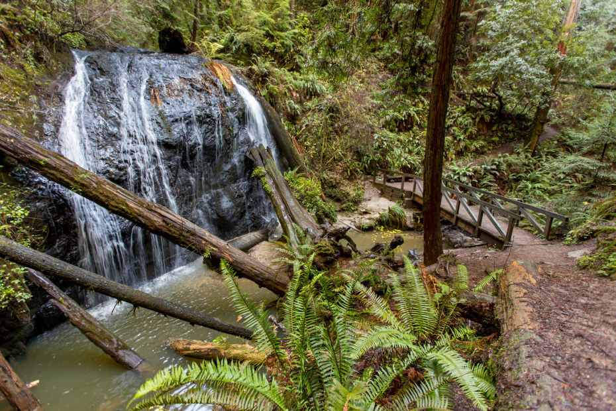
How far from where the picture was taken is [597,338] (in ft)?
5.26

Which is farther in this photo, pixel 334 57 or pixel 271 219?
pixel 271 219

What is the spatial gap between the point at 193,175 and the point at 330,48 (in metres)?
4.84

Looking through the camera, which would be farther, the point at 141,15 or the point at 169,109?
the point at 141,15

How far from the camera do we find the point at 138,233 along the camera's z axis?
5.96 metres

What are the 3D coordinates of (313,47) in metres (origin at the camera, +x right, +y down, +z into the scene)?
(0.10, -2.90, 4.71)

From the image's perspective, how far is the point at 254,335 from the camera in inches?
83.6

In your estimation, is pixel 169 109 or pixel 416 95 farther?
pixel 169 109

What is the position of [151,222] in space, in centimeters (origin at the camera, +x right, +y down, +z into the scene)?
(-253, 27, 414)

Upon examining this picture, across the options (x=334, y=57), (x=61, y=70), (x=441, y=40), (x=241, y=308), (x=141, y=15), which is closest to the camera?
(x=241, y=308)

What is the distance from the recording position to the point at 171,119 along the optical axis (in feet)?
22.6

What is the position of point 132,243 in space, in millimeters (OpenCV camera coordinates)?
(-4016, 870, 5848)

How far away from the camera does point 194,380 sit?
149cm

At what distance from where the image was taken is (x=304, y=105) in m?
11.2

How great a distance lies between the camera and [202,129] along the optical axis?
24.2 ft

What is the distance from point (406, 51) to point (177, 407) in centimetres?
663

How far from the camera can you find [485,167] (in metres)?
12.3

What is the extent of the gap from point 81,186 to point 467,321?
5.57 m

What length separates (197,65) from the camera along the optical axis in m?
8.23

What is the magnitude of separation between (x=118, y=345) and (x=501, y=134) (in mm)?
18278

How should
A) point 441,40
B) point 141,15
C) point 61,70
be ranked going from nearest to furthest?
point 441,40 → point 61,70 → point 141,15

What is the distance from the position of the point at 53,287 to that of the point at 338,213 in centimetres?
819

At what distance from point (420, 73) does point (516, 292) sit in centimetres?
423
